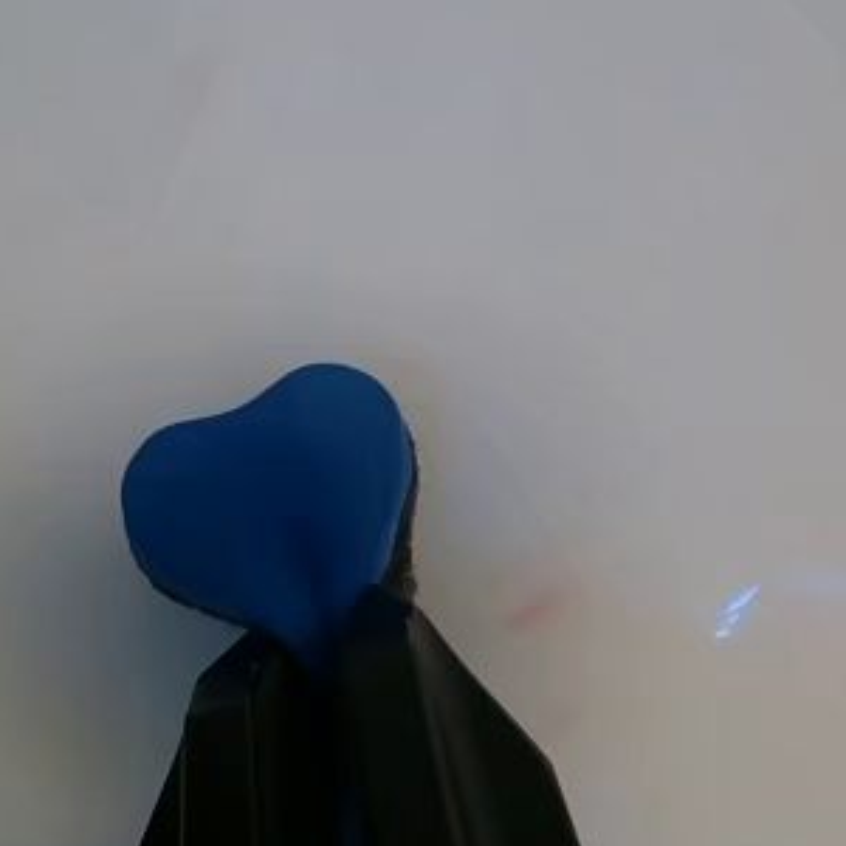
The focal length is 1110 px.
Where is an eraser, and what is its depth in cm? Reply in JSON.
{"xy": [269, 489], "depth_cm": 12.6}
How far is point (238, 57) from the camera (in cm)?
18.1
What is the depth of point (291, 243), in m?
0.178
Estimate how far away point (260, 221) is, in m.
0.181
